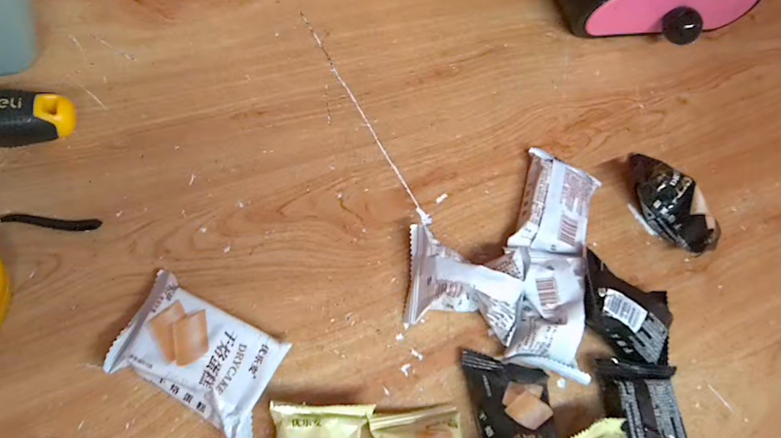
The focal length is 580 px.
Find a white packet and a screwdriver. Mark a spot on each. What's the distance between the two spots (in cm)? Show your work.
White packet: at (188, 347), depth ≈ 29.5 cm
Screwdriver: at (4, 117), depth ≈ 32.3 cm
Gap across the image ≈ 15.5 cm
Depth gap = 32.3 − 29.5 = 2.8 cm
Distance = √(gap across the image² + depth gap²) = √(15.5² + 2.8²) = 15.8 cm
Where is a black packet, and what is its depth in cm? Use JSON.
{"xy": [668, 193], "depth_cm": 42.0}
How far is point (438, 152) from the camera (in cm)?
41.3
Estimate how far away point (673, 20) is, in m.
0.497
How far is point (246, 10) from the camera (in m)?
0.432
